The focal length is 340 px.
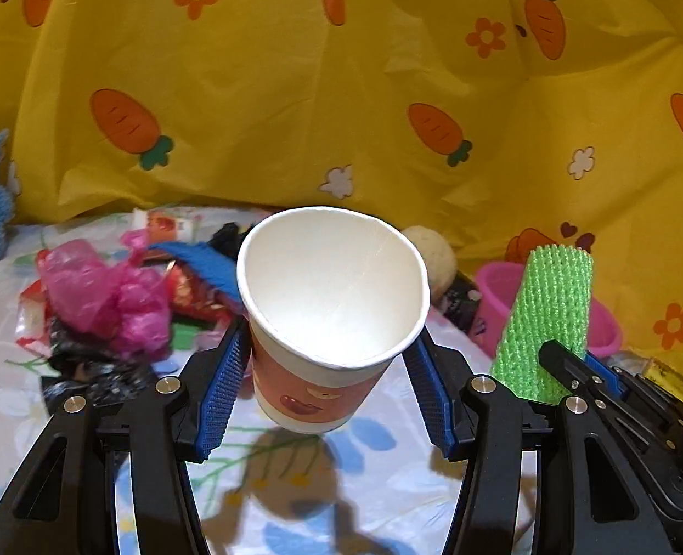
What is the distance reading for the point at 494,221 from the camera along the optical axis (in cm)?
68.9

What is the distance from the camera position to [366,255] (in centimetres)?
12.7

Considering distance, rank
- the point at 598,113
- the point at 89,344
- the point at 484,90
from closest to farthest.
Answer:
the point at 89,344
the point at 598,113
the point at 484,90

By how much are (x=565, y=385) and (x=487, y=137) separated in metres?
0.613

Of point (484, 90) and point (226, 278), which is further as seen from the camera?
point (484, 90)

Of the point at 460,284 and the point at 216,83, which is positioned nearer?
the point at 216,83

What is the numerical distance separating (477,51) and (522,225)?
1.180 feet

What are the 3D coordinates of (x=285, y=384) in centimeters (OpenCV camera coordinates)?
(-1.8, 3.6, 10.7)

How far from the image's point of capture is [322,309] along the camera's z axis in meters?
0.137

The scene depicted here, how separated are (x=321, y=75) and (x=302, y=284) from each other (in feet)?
1.213

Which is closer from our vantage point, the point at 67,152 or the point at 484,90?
the point at 67,152

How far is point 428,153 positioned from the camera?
62.8 centimetres

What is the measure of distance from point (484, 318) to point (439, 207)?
372 millimetres

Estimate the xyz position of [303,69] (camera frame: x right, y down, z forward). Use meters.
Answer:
(-0.049, -0.271, 0.375)

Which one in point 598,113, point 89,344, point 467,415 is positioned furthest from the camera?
point 598,113

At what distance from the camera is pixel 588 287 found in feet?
0.582

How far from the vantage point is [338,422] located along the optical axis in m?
0.135

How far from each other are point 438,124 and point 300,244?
585 millimetres

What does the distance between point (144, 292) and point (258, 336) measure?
0.206 m

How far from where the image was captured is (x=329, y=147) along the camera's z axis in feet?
1.528

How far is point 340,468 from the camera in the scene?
23.6cm

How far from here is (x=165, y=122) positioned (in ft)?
1.399

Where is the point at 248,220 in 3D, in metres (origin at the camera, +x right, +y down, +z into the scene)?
(-0.150, -0.090, 0.521)
